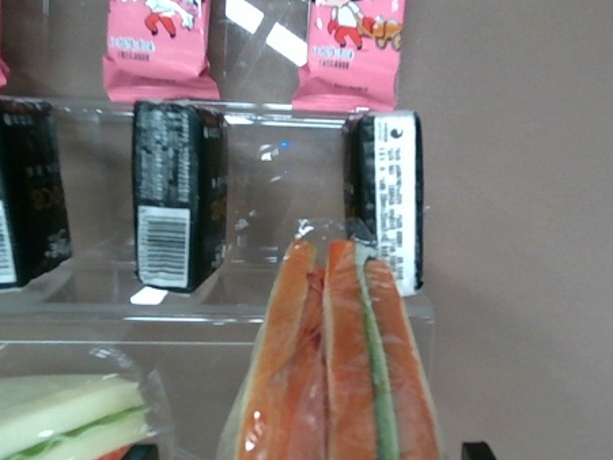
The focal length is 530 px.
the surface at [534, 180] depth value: 35cm.
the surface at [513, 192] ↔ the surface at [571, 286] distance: 8cm.
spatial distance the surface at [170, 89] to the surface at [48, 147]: 8cm.
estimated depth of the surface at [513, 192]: 35cm.
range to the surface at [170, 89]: 29cm.
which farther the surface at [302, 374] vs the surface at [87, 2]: The surface at [87, 2].
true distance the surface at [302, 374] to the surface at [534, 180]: 27cm.
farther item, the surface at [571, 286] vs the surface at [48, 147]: The surface at [571, 286].
